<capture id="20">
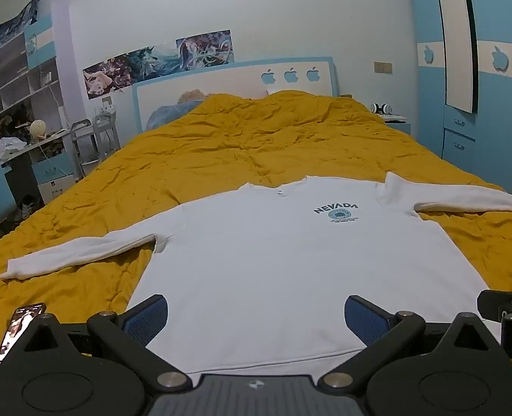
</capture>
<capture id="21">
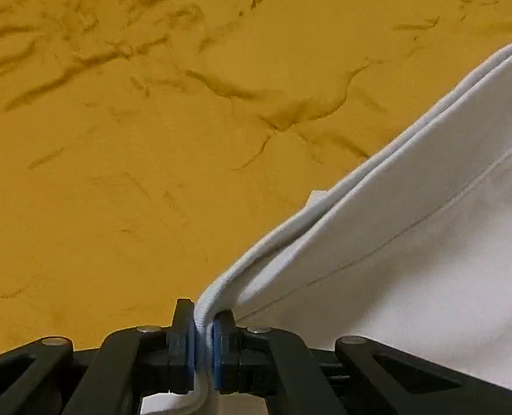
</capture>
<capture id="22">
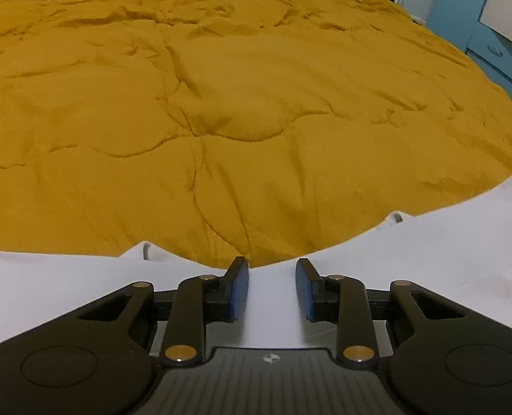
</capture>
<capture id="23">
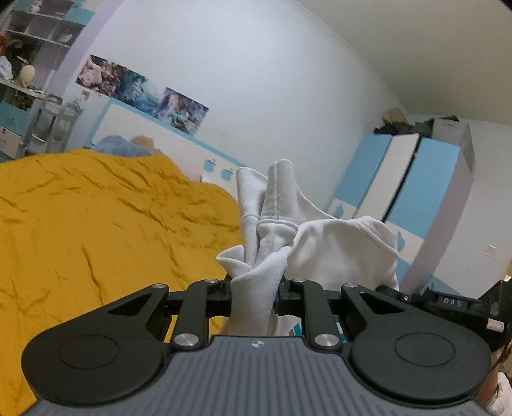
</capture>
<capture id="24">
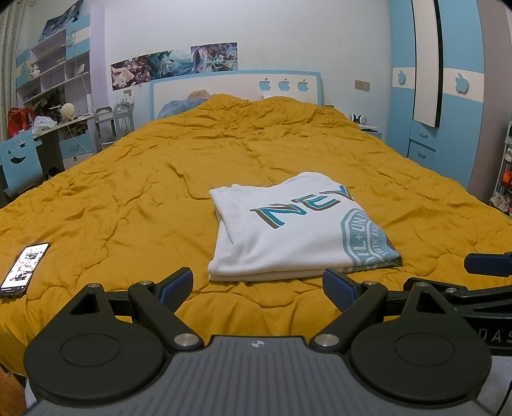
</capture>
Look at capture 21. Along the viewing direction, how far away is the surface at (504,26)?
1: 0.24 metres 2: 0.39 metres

2

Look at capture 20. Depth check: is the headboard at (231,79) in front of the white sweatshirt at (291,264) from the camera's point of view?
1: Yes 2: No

2

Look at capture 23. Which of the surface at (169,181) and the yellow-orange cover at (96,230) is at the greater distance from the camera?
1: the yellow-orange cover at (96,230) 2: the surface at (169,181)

2

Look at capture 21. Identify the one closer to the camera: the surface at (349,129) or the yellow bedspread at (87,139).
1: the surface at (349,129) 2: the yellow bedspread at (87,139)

1

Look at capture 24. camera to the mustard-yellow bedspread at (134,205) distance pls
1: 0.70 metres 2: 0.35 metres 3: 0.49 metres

3

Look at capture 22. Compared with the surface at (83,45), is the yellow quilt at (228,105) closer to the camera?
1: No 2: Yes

2

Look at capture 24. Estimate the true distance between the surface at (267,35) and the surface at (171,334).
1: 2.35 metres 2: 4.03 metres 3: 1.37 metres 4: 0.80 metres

1

